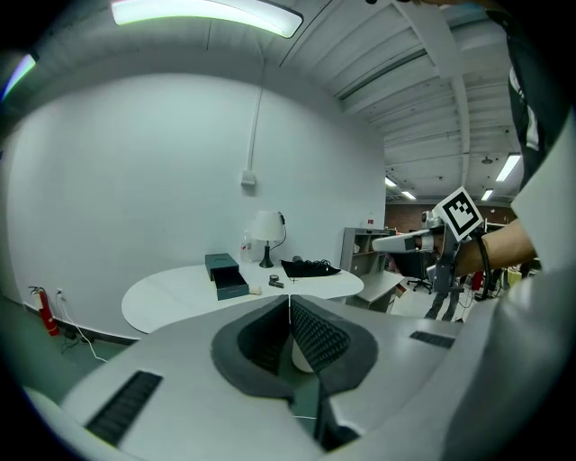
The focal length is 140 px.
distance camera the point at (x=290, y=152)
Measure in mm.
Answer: Roughly 991 mm from the viewpoint.
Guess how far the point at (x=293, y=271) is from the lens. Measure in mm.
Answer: The camera is 807 mm from the point at (x=293, y=271).
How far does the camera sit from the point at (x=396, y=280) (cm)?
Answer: I'd say 139 cm.
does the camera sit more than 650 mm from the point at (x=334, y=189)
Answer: yes
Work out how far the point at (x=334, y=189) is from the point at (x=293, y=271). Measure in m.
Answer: About 0.88 m apart.
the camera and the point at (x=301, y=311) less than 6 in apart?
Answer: yes
